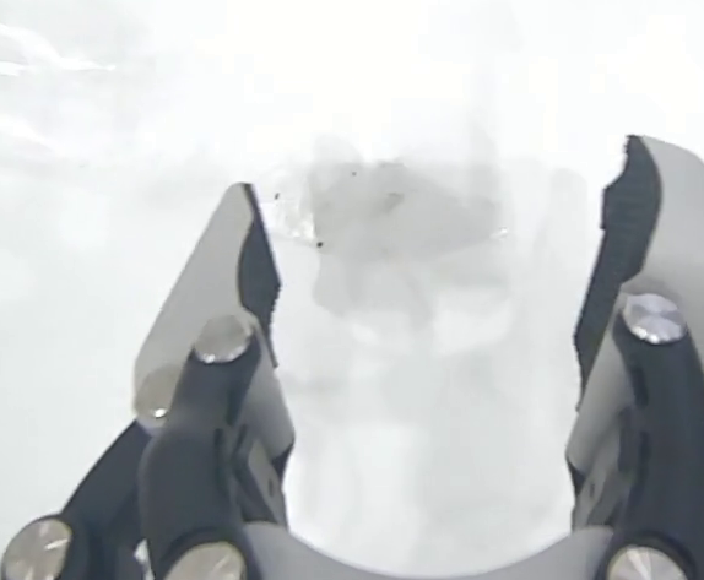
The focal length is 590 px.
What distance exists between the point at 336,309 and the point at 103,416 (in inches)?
2.89

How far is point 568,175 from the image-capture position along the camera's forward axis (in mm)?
151

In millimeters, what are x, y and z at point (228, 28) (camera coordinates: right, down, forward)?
(-34, -68, 153)

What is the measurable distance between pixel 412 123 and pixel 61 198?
0.097 m

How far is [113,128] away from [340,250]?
0.069m

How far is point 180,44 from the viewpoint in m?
0.155

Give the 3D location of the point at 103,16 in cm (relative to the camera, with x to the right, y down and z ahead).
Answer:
(-6.6, -7.2, 15.6)

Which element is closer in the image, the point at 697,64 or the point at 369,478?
the point at 697,64

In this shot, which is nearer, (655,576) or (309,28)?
(655,576)

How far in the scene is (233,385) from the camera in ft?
0.285

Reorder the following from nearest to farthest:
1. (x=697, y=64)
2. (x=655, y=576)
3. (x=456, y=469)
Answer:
(x=655, y=576)
(x=697, y=64)
(x=456, y=469)

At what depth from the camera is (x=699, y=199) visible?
8.9 cm

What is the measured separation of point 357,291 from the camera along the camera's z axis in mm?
167

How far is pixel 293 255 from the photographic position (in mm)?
167

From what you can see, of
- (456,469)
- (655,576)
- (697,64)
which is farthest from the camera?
(456,469)

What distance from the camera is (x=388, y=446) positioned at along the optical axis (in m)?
0.178

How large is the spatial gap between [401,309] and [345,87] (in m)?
0.063

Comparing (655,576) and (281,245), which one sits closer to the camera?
(655,576)

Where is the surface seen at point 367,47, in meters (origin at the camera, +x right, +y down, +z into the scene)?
(0.002, -0.063, 0.149)

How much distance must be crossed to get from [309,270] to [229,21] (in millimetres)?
70

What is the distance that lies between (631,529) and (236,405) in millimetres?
51

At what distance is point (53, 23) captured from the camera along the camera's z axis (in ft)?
0.519

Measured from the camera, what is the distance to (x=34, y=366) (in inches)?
7.25
